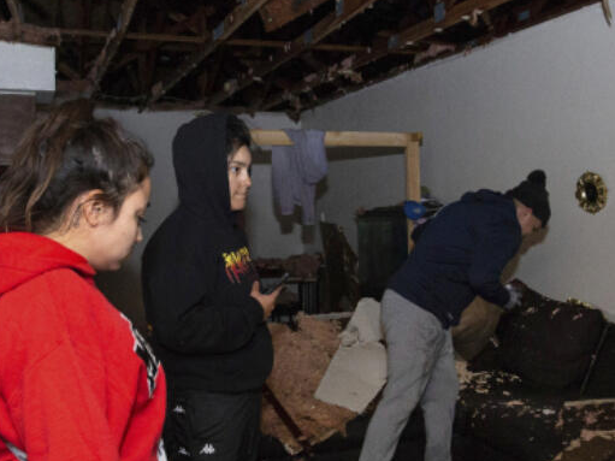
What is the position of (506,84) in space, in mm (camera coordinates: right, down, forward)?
(1411, -1028, 4857)

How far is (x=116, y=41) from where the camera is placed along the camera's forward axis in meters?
4.92

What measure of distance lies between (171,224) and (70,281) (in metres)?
1.12

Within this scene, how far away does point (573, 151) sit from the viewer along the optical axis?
4.26 metres

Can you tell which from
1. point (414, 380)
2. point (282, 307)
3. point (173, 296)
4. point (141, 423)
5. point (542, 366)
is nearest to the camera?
point (141, 423)

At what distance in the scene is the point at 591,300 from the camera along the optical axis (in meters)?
4.11

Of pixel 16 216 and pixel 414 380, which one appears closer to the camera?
pixel 16 216

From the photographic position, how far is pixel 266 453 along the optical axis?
10.5 feet

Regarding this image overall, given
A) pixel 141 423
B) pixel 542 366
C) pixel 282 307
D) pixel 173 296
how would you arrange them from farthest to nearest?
pixel 282 307
pixel 542 366
pixel 173 296
pixel 141 423

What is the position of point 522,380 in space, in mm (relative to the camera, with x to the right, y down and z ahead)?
(1256, 889, 3894)

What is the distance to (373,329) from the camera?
401 centimetres

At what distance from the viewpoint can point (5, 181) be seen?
4.01ft

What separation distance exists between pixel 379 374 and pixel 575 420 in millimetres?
1023

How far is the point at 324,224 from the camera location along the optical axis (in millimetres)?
7391

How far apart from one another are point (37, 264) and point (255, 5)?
10.4ft

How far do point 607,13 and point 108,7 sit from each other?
4527mm

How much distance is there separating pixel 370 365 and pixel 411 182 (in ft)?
6.77

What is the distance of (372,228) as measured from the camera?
19.0ft

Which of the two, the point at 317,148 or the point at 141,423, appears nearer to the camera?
the point at 141,423

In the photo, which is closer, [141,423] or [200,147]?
[141,423]

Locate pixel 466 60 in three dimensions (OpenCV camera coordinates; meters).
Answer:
(1.23, -1.31, 5.30)

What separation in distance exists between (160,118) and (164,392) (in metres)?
7.26

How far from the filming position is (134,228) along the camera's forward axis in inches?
49.9
